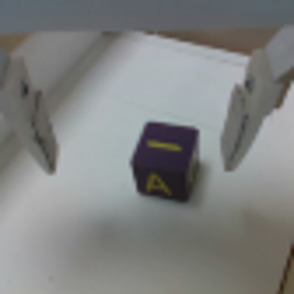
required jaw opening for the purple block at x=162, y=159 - 0.035 meters
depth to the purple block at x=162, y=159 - 0.218 meters
